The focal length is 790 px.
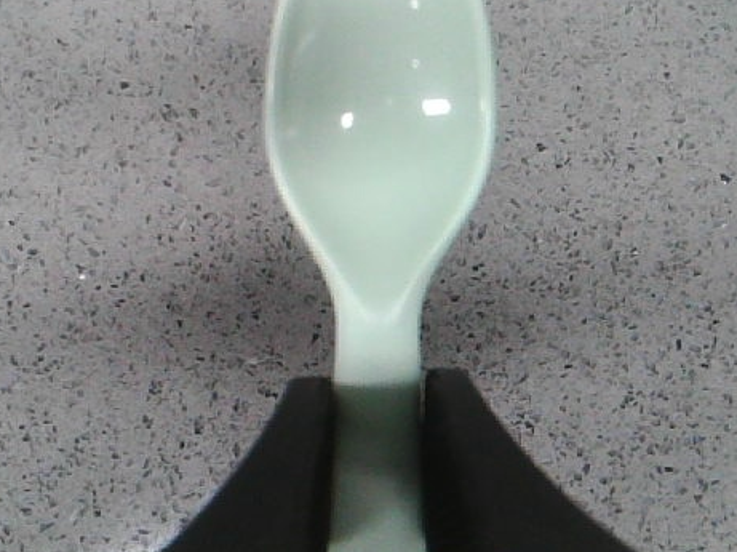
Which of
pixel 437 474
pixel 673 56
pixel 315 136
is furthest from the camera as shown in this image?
pixel 673 56

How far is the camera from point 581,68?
28.2 centimetres

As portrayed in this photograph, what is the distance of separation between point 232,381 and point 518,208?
11.3 centimetres

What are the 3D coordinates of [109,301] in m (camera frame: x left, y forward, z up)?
(0.085, 0.263, -0.008)

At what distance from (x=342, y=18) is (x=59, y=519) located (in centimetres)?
19.5

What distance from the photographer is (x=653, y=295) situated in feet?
0.899

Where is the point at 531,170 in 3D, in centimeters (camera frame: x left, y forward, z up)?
(-5.7, 27.7, 3.7)

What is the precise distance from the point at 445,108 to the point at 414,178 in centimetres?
1.4

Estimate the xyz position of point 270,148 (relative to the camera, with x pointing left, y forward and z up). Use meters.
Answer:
(0.017, 0.135, 0.022)

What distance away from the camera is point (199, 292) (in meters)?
0.264

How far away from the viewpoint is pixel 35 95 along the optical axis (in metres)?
0.270

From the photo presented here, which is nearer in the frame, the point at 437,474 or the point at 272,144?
the point at 437,474

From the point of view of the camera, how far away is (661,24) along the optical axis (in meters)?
0.286

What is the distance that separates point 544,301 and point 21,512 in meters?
0.181

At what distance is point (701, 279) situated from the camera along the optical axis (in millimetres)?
275

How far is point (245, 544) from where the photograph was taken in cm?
7.6

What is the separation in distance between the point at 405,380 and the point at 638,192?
0.619 ft

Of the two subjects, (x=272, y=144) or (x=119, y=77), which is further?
(x=119, y=77)

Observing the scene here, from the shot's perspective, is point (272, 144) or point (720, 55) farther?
point (720, 55)

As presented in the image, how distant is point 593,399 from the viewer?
269mm

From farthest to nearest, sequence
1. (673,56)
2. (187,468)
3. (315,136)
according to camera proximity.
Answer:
(673,56) > (187,468) > (315,136)

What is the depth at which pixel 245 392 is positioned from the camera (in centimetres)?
26.1

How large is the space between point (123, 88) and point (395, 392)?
19.6 centimetres
